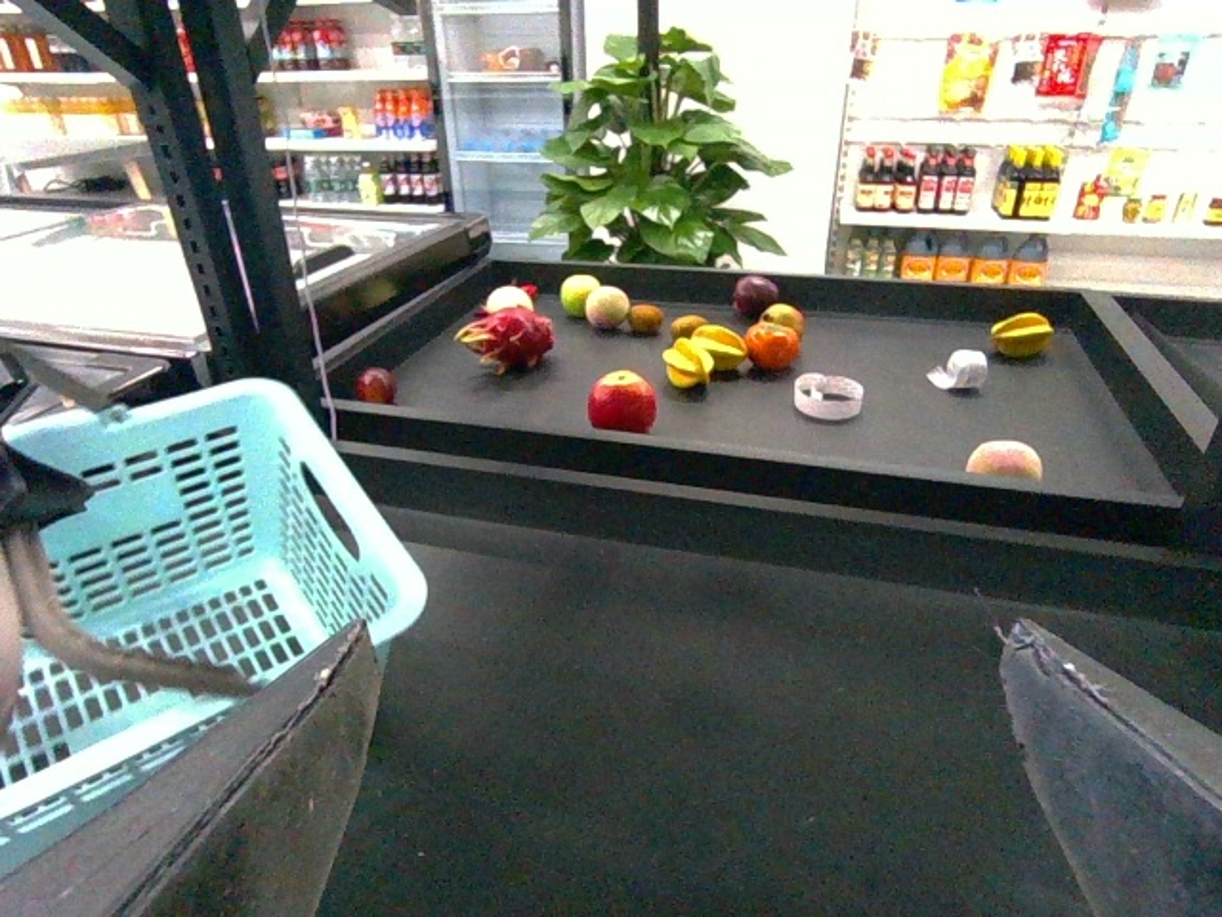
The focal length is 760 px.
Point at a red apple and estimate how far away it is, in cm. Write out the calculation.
Pixel: (623, 402)
Edge pixels: (589, 396), (657, 404)
Apparent size = sqrt((657 - 589)**2 + (404 - 396)**2) = 68 px
Actual size ~ 9.3 cm
Distance from the camera = focal length * actual size / apparent size = 760 * 9.3 / 68 = 103.9 cm
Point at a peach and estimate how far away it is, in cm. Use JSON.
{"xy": [1003, 463], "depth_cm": 88.3}
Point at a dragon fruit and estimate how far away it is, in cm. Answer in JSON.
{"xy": [510, 339], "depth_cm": 120.1}
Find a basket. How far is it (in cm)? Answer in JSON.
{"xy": [174, 554], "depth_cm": 62.5}
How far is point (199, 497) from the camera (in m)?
0.615
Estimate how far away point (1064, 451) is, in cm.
98.6
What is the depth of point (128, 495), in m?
0.577
